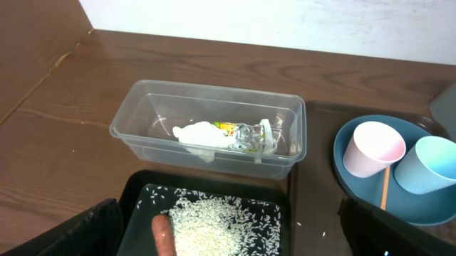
- If a perception system reported the pink cup's side relative to the gripper in the camera view without error, which side would it report, right or left?
- right
- Does hugging the right side of the frame give less or more clearance from the pink cup than hugging the left side?
- less
